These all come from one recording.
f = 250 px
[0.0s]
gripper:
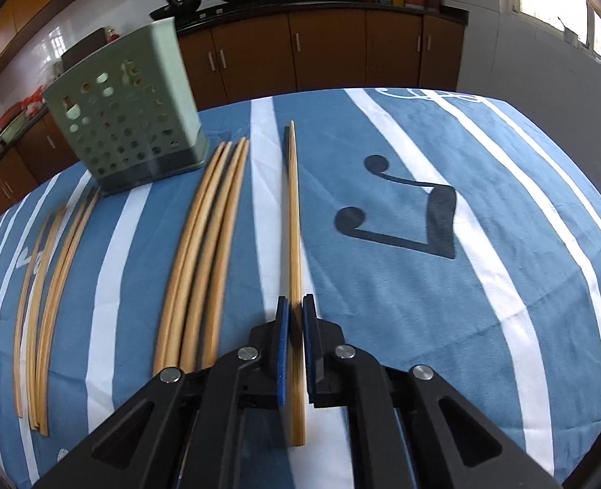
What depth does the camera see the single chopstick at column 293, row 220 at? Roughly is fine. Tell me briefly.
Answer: It's 163 millimeters away.
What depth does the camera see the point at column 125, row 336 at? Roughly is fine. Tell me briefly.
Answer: Depth: 123 millimeters.
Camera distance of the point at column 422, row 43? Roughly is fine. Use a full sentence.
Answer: The camera is 999 millimeters from the point at column 422, row 43.
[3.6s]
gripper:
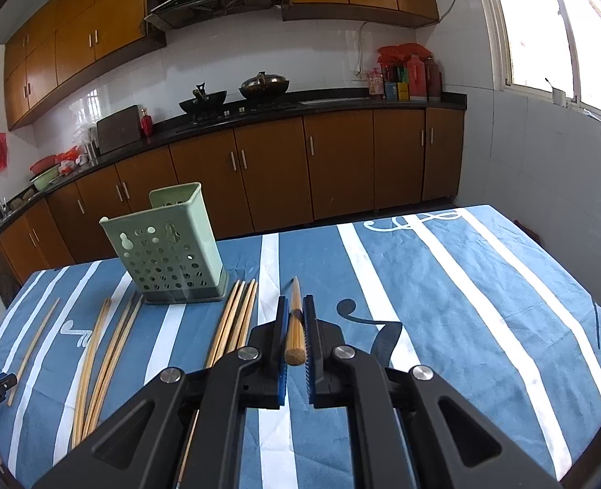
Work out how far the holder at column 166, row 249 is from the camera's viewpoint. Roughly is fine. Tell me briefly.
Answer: Estimated at 263 millimeters.
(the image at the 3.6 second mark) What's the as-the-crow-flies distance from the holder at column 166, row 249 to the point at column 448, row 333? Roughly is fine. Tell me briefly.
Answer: Best guess: 331 millimeters.
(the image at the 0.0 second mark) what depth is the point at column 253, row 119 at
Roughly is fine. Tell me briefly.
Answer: 261 millimeters or so.
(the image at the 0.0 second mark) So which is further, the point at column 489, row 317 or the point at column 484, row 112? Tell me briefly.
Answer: The point at column 484, row 112 is deeper.
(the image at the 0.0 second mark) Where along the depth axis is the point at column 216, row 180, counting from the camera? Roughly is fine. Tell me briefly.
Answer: The point at column 216, row 180 sits about 193 millimeters away.
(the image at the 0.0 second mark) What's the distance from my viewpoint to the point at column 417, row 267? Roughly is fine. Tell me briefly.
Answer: It's roughly 138 millimeters from the lens.
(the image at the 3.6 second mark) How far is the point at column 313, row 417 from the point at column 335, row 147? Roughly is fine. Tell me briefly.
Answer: That's roughly 1373 millimeters.
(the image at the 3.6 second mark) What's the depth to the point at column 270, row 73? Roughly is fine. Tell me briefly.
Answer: 1511 millimeters.
